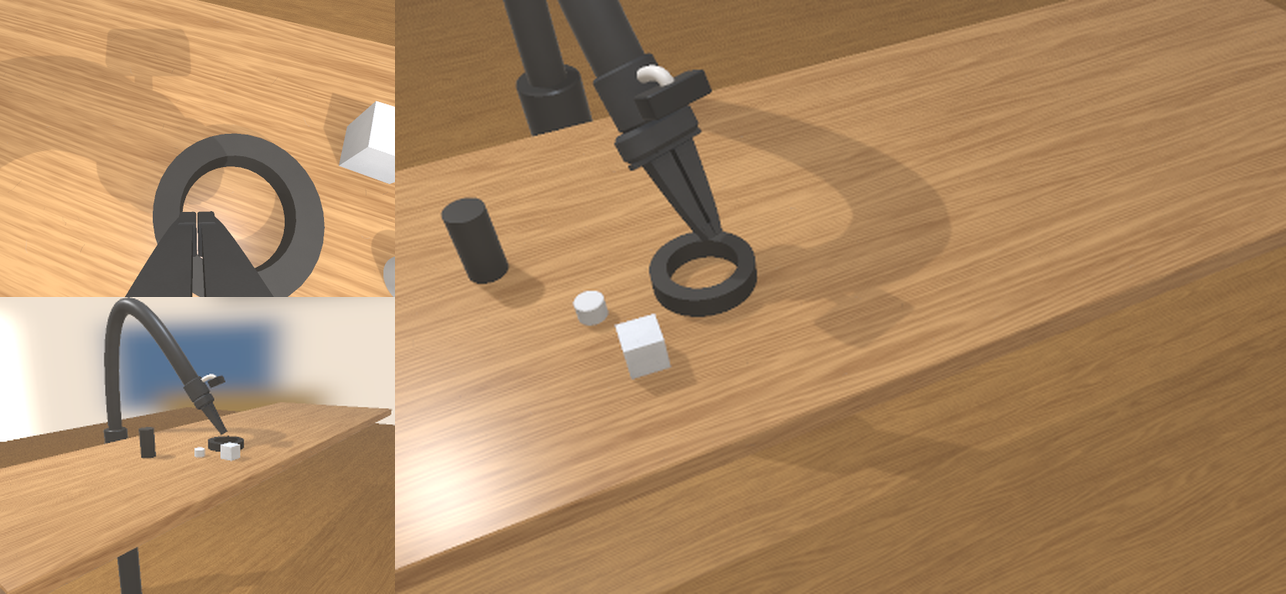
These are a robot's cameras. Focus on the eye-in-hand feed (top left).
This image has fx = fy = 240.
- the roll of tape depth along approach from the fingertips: 3 centimetres
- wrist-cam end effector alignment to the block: right: 12 centimetres, up: 5 centimetres
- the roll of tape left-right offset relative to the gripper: right: 6 centimetres
